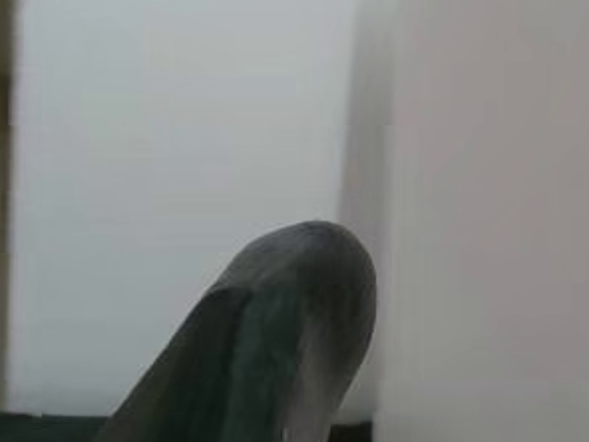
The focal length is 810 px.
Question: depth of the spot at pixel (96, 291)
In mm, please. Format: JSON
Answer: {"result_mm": 488}

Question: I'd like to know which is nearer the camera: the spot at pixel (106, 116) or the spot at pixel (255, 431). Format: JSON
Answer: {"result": "spot at pixel (255, 431)"}

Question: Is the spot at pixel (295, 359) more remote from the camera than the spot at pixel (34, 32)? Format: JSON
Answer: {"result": false}

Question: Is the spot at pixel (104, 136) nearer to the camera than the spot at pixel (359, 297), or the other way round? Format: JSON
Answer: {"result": "spot at pixel (359, 297)"}

